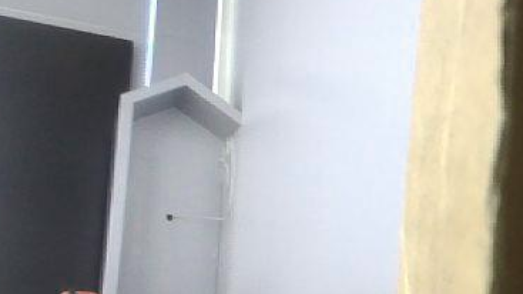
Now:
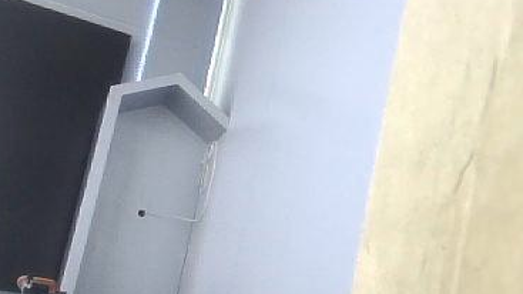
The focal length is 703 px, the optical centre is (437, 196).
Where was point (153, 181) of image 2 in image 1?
[176, 185]
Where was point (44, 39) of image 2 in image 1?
[49, 57]
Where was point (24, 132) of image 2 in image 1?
[44, 151]
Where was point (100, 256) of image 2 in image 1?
[135, 264]
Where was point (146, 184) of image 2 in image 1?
[169, 188]
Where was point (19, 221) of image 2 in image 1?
[52, 240]
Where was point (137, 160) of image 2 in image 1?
[157, 166]
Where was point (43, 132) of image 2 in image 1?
[62, 149]
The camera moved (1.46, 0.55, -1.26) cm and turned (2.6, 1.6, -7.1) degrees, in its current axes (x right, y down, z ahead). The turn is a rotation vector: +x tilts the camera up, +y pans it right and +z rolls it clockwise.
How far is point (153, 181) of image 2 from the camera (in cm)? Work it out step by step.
In image 1: (176, 185)
Lens distortion: small
Without the rotation = (176, 185) rotated by (-2.6, -1.6, 7.1) degrees = (155, 183)
Disparity in x = 155 - 153 = 2 px, too small to triangulate
Depth ~ 299.3 cm
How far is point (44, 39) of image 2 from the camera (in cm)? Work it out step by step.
In image 1: (49, 57)
Lens distortion: too large to triangulate
Depth ~ 288.1 cm
